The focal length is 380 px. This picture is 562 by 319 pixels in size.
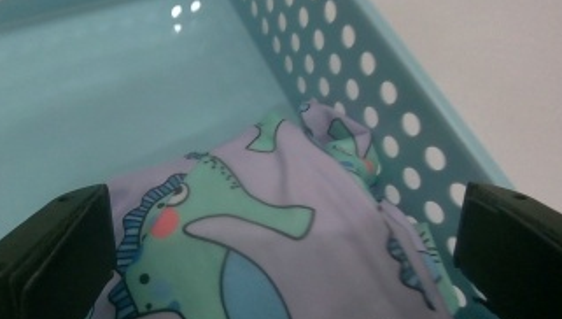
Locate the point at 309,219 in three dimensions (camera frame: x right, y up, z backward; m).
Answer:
(0.009, -0.020, -0.127)

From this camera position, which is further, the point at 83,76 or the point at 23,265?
the point at 83,76

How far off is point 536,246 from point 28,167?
21.3cm

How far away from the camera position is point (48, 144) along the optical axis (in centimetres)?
19.5

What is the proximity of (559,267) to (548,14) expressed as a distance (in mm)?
311

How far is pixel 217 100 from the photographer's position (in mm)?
224

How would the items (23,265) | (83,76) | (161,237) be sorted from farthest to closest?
(83,76) → (161,237) → (23,265)

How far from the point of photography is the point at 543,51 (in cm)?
28.8

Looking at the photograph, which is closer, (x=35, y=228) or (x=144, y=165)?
(x=35, y=228)

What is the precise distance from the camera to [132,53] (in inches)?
9.04

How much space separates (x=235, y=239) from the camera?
0.12 meters

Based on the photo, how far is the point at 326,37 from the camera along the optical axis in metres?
0.18

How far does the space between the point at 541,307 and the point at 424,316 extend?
0.05m

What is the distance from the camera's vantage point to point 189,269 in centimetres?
11.6

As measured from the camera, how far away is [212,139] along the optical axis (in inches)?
8.36

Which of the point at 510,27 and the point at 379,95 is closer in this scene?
the point at 379,95

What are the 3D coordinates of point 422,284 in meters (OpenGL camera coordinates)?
(0.044, -0.040, -0.122)

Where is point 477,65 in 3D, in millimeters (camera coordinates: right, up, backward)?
(132, 63, -272)

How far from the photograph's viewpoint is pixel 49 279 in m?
0.06

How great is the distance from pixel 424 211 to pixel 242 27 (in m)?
0.17

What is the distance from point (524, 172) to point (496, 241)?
181 mm

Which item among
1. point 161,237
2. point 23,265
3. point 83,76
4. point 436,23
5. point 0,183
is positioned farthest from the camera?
point 436,23

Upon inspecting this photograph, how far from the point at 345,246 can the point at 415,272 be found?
2.4 centimetres
